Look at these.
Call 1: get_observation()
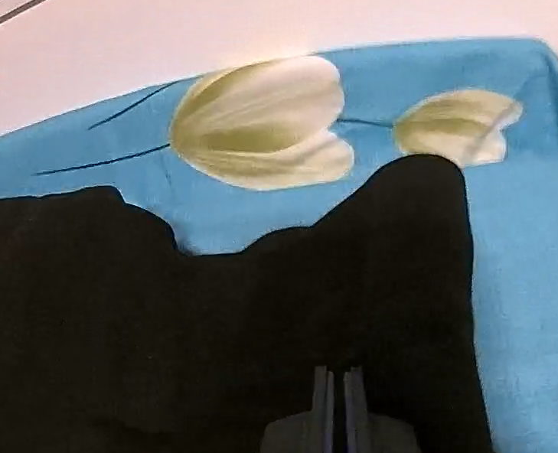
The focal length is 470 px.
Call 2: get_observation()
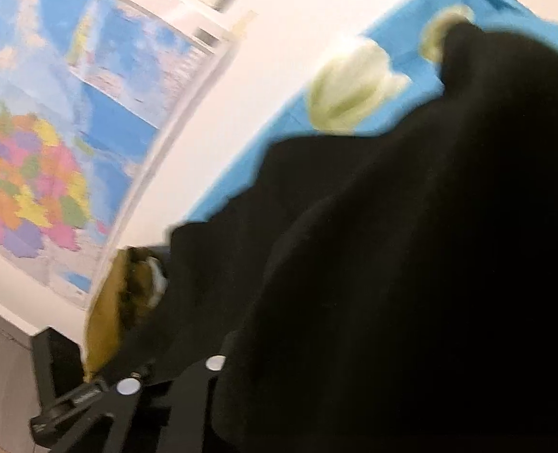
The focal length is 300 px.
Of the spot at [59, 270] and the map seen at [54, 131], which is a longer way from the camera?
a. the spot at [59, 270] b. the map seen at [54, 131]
a
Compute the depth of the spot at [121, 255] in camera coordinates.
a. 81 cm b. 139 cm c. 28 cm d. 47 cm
d
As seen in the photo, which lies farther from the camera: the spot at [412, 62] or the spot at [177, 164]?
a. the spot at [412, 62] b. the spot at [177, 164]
b
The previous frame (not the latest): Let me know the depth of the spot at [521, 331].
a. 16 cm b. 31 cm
a
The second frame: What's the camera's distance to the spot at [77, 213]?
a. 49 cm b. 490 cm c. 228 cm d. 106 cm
a
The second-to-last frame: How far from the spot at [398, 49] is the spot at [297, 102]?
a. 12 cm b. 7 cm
b
